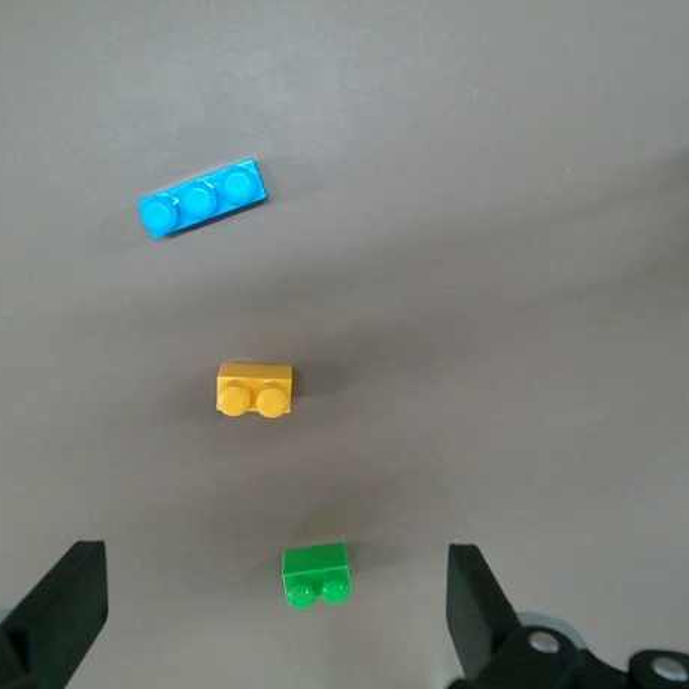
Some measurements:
Query: In a right-to-left scan of the image, is the block seen at (233, 188) met after or before the midpoint?
1) after
2) before
Result: 1)
Query: If the left and right halves of the photo were swapped, would the block seen at (233, 188) end up in the left half?
1) yes
2) no
Result: 2)
